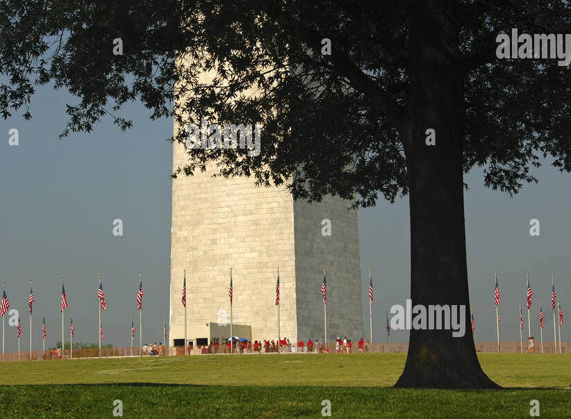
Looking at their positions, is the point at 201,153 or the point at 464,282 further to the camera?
the point at 201,153

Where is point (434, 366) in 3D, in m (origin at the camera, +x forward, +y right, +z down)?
(22.00, 3.24, 3.42)

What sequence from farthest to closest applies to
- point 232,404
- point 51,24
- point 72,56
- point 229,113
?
point 229,113, point 72,56, point 51,24, point 232,404

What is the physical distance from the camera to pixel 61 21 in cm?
2227

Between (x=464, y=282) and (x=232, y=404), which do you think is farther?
(x=464, y=282)

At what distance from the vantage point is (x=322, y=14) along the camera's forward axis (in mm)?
24623

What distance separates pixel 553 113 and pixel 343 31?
7934mm

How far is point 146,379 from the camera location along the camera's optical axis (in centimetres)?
4494

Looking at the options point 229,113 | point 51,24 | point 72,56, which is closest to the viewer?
point 51,24

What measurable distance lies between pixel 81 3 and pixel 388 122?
33.8 ft

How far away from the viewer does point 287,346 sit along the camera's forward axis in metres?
79.3

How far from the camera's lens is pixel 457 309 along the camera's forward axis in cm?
2203

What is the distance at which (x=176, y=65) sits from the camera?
29221 millimetres

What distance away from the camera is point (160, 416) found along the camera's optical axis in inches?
637

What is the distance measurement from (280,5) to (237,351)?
53663 mm

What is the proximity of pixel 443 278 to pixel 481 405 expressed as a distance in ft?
17.1

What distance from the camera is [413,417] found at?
16.3m

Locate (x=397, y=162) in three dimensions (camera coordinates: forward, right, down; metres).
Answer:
(31.50, 3.54, -1.50)

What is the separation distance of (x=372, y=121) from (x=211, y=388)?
12045 millimetres

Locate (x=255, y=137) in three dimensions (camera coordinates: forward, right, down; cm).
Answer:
(3148, -96, -229)

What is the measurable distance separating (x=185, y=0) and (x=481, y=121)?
9.59m

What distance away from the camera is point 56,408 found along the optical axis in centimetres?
1698
